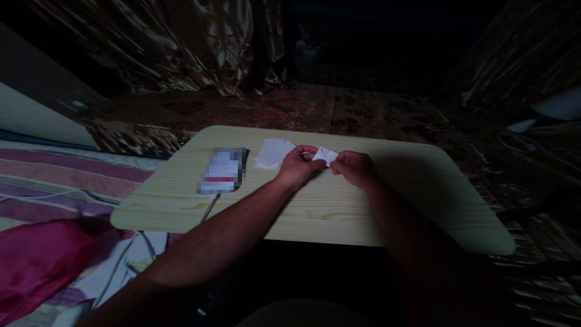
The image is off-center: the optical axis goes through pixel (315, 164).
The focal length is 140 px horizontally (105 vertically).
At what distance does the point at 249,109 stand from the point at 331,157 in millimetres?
840

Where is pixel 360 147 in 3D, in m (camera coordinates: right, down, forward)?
(0.135, -0.068, 0.428)

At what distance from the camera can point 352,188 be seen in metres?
0.34

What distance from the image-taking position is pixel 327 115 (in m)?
0.91

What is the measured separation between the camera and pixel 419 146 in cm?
48.0

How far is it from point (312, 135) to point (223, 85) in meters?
0.90

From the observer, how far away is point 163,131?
0.73 meters

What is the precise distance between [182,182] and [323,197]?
30.3 centimetres

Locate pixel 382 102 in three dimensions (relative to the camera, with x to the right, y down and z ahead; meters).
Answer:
(0.527, -0.633, 1.108)

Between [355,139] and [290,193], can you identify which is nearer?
[290,193]

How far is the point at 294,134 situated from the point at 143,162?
0.85m

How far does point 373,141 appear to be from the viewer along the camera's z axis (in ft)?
1.54

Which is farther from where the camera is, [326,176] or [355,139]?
[355,139]

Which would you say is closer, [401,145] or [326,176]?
[326,176]

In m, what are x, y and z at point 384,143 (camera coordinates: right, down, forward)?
(0.225, -0.089, 0.464)

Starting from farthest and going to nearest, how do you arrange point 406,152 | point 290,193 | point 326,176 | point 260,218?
point 406,152 > point 326,176 > point 290,193 > point 260,218

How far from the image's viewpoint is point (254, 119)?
81.0cm

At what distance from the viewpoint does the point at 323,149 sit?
0.998ft

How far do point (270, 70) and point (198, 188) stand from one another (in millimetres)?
1106

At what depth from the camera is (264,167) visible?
363mm

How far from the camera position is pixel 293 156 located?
292 millimetres

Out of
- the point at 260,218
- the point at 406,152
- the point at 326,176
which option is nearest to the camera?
the point at 260,218

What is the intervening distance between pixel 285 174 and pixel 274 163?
0.403 ft
